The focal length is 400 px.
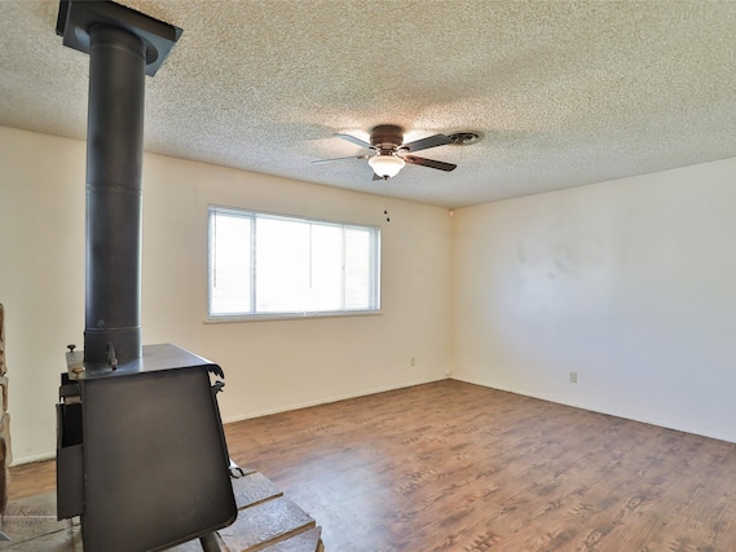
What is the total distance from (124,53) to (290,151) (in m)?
1.76

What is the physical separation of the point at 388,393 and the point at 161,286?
2.85 meters

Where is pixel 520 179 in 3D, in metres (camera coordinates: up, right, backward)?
(1.01, 1.59, -4.24)

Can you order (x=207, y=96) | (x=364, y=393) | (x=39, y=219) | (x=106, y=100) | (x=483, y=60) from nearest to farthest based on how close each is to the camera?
(x=106, y=100) → (x=483, y=60) → (x=207, y=96) → (x=39, y=219) → (x=364, y=393)

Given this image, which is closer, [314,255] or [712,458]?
[712,458]

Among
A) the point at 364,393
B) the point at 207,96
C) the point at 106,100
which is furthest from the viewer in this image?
the point at 364,393

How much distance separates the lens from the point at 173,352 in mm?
1958

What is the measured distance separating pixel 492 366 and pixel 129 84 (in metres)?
4.96

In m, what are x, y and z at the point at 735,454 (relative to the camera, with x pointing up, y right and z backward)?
(-1.43, 2.94, -3.27)

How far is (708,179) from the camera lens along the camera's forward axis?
12.1 feet

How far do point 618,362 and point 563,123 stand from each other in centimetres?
273

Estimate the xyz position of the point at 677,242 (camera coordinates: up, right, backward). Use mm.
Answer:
(319, 2935, -3873)

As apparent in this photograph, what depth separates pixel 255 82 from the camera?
223 centimetres

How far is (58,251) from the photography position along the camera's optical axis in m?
3.05

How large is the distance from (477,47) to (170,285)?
9.90 ft

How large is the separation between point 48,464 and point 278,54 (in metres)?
3.23

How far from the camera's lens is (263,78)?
2.19m

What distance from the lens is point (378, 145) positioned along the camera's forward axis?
9.30 ft

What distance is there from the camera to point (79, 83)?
225cm

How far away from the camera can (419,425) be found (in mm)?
3820

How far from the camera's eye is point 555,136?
9.94 feet

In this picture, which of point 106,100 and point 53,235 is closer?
point 106,100
